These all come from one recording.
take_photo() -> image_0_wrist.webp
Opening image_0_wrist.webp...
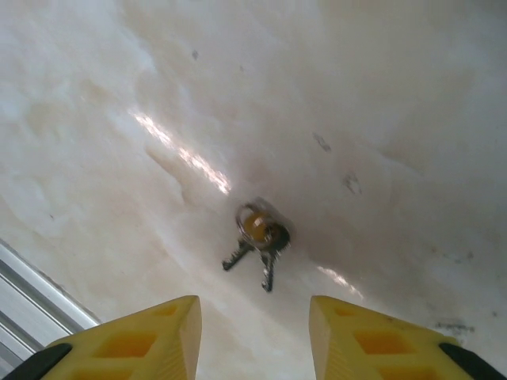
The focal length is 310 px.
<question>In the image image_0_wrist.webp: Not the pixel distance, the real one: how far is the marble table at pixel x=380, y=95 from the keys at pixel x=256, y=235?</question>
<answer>About 6.0 cm.</answer>
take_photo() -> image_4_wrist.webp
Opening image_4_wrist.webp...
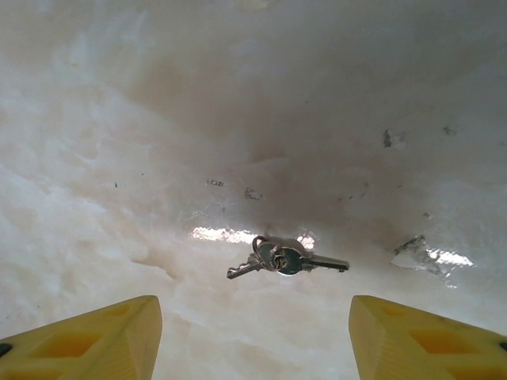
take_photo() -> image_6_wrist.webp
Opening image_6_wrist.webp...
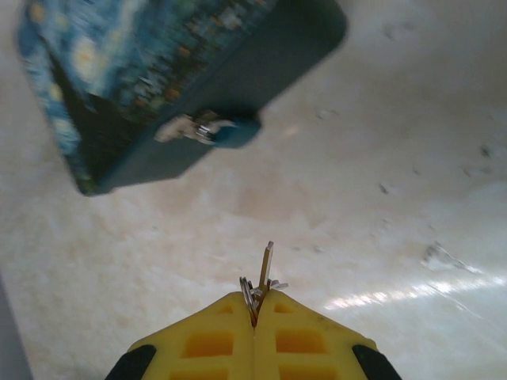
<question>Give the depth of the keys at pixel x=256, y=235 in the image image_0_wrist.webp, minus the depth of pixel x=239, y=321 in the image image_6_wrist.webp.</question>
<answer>3.7 cm.</answer>
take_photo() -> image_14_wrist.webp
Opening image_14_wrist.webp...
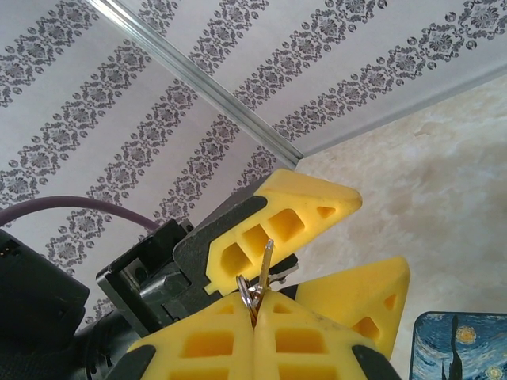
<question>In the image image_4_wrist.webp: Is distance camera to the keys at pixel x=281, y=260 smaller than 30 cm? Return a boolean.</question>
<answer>True</answer>
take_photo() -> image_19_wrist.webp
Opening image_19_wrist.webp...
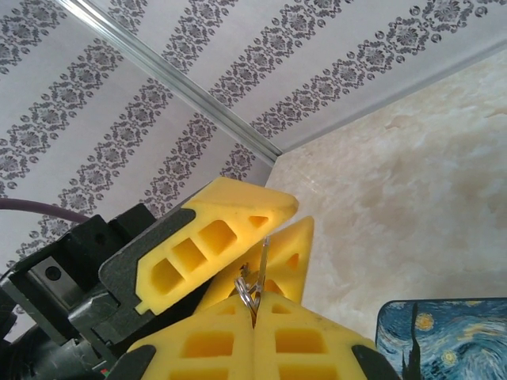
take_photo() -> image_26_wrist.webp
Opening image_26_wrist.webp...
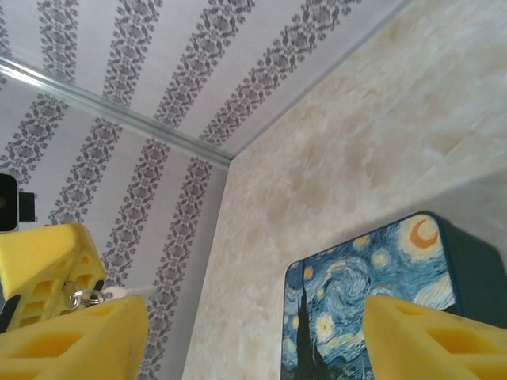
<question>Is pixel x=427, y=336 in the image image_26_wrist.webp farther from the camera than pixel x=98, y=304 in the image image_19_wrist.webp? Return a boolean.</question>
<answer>False</answer>
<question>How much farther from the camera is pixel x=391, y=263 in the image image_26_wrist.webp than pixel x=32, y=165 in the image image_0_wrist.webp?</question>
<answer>9.4 cm.</answer>
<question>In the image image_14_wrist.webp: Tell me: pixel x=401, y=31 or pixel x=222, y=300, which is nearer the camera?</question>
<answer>Pixel x=222, y=300.</answer>
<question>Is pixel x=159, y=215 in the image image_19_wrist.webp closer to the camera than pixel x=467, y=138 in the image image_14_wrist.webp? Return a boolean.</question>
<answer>False</answer>
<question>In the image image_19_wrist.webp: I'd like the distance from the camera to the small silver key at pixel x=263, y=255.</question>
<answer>About 11.0 cm.</answer>
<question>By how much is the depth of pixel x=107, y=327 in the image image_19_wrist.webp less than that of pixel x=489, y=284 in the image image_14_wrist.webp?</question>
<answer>19.1 cm.</answer>
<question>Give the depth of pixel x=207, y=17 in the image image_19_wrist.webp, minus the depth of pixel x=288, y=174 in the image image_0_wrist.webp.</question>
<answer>49.4 cm.</answer>
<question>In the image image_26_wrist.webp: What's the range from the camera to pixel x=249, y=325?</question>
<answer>About 50.6 cm.</answer>
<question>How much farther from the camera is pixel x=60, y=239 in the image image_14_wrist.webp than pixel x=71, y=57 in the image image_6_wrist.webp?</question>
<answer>41.4 cm.</answer>
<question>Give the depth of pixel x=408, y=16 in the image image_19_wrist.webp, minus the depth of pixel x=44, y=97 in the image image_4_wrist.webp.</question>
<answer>31.4 cm.</answer>
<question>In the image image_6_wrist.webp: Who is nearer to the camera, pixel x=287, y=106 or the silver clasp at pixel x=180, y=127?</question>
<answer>The silver clasp at pixel x=180, y=127.</answer>
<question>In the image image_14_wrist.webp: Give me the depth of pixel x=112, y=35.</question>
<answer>About 69.9 cm.</answer>
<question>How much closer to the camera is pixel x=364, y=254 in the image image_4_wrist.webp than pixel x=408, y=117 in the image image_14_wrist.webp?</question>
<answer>43.5 cm.</answer>
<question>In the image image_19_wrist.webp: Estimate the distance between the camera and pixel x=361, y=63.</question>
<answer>About 55.4 cm.</answer>
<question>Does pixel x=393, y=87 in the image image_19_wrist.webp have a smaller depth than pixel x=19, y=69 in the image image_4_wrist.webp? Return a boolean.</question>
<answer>False</answer>
